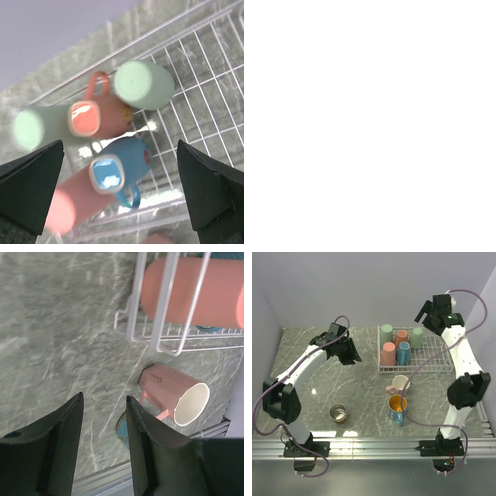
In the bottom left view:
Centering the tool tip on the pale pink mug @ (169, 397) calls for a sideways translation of 9.6 centimetres right.
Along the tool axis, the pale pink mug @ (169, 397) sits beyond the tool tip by 9.5 centimetres.
